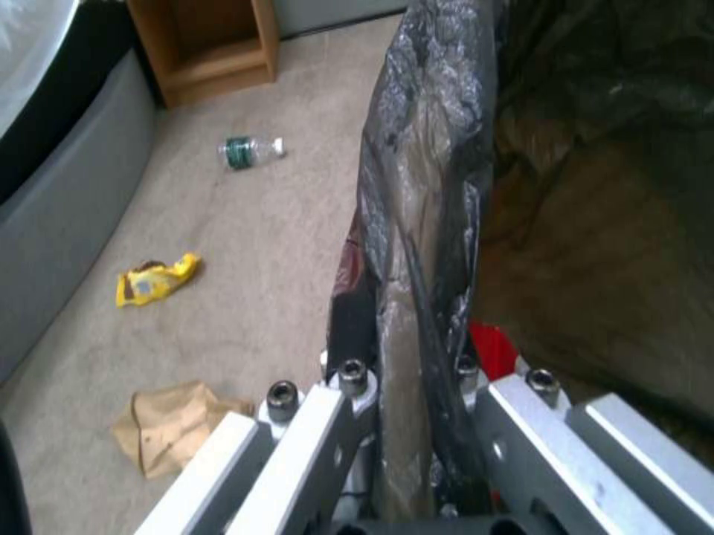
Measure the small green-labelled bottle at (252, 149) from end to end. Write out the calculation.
Actual size ≈ 17.9 cm
Opposite edges: (219, 156), (283, 144)
Size in pixels = √((283 - 219)² + (156 - 144)²) = 65 px
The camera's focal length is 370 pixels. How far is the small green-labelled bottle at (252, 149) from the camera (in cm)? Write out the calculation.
Distance = focal length × actual size / size in pixels = 370 × 17.9 / 65 = 101.9 cm
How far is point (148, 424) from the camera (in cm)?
54.9
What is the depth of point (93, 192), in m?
0.863
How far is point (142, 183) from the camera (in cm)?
104.1
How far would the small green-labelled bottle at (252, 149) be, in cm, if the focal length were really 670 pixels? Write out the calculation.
Distance = focal length × actual size / size in pixels = 670 × 17.9 / 65 = 184.5 cm
